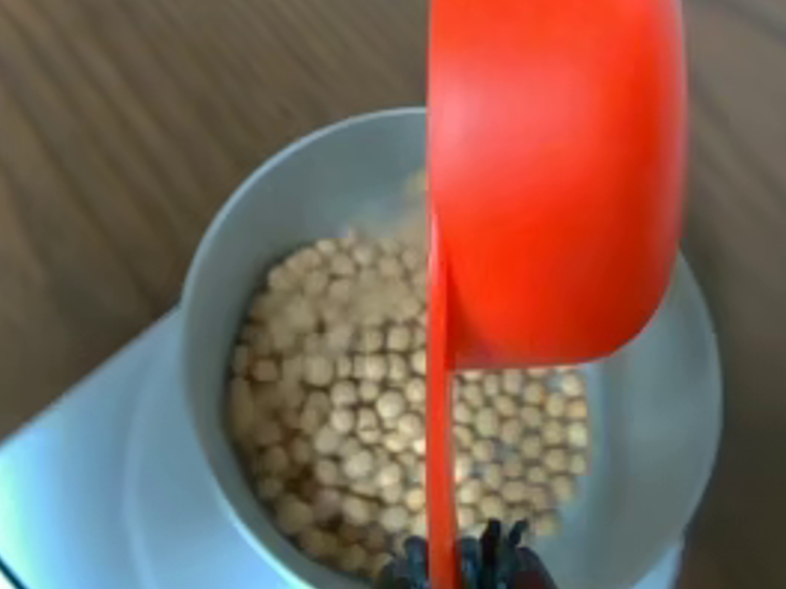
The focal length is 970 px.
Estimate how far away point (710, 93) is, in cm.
36.0
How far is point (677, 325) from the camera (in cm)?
22.7
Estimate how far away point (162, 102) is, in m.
0.309
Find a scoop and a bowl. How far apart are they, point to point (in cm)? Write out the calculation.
Scoop: pixel (558, 69), depth ≈ 9.8 cm
Bowl: pixel (328, 188), depth ≈ 23.3 cm
Offset across the image ≈ 3.8 cm
Depth offset = 23.3 − 9.8 = 13.5 cm
Distance = √(offset across the image² + depth offset²) = √(3.8² + 13.5²) = 14.0 cm
